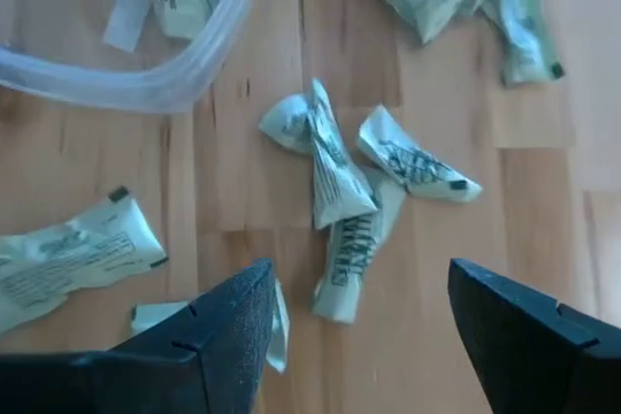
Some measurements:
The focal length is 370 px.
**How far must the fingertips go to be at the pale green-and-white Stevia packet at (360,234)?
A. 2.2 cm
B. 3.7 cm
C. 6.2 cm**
B

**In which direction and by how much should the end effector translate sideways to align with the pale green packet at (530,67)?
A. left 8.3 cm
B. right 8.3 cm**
B

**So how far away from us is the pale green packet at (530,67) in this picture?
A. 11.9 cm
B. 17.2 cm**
B

